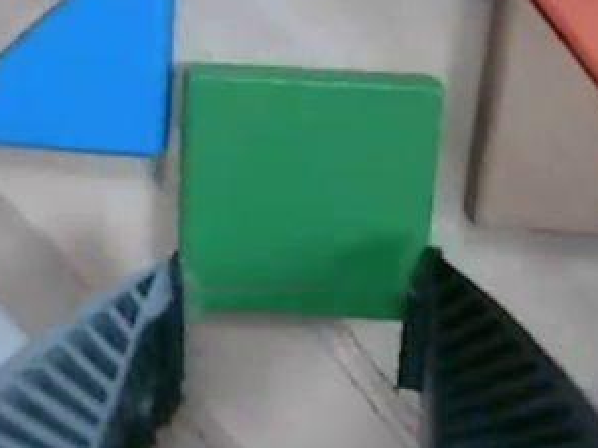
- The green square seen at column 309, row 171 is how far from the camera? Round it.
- It's roughly 13 cm from the lens.
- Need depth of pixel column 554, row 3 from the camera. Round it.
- It's about 12 cm away.
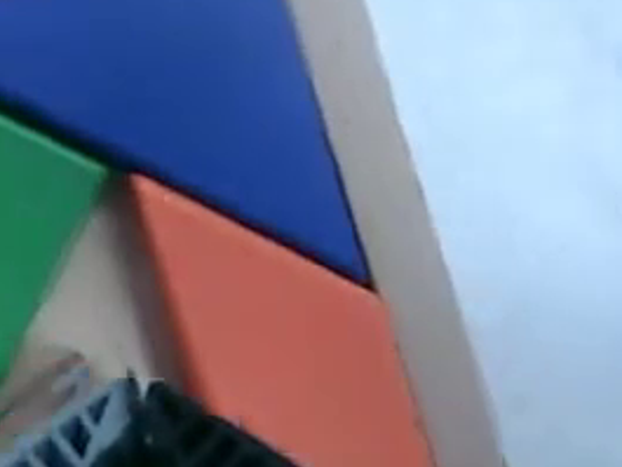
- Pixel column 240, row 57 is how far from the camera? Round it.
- It's roughly 13 cm from the lens.
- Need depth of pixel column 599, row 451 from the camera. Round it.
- It's about 16 cm away.
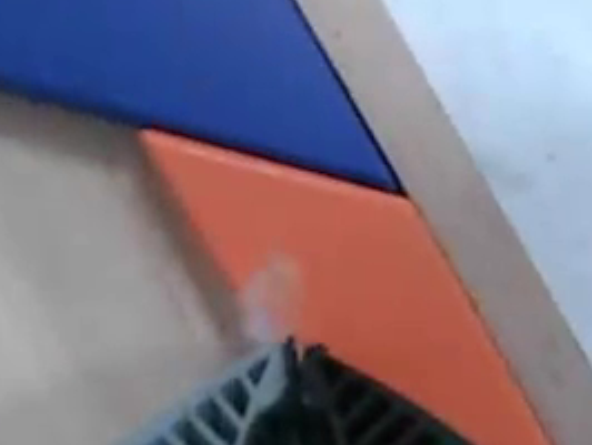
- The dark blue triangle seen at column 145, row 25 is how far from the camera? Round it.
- It's roughly 12 cm from the lens.
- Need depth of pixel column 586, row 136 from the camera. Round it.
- It's about 14 cm away.
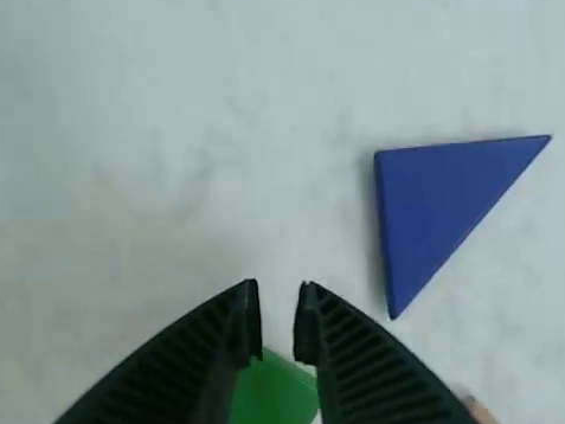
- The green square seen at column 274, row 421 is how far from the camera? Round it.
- It's roughly 15 cm from the lens.
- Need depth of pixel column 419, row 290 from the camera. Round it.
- It's about 15 cm away.
